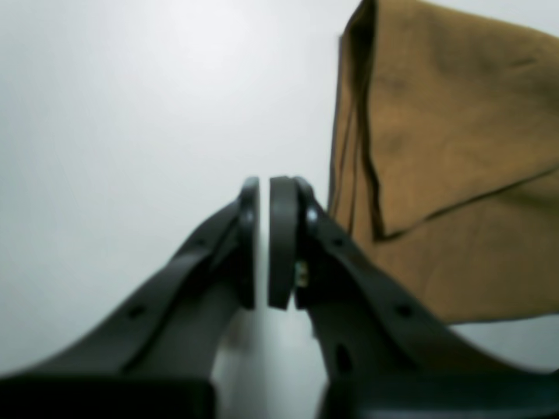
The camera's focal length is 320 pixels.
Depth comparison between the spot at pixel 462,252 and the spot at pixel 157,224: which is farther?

the spot at pixel 462,252

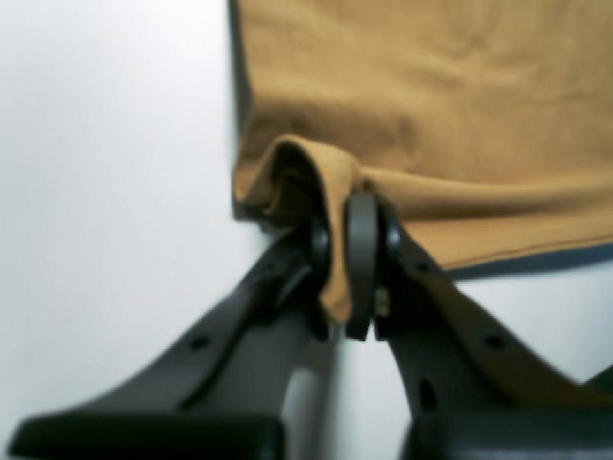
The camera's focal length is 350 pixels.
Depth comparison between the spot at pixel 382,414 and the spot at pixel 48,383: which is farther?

the spot at pixel 382,414

